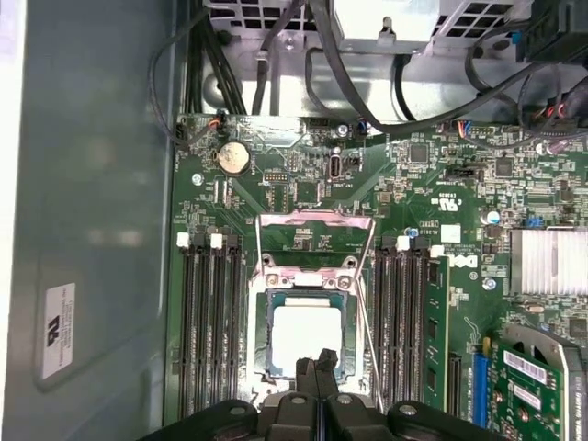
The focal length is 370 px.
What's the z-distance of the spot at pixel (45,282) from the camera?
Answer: 119 mm
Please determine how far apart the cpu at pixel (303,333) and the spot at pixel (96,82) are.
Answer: 176 mm
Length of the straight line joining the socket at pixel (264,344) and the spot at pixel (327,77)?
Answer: 190 mm
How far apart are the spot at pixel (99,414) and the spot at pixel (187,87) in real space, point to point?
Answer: 208 mm
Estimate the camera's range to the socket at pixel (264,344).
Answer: 237 mm
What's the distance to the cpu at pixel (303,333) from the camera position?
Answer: 231 mm
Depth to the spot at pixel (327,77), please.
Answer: 260 mm
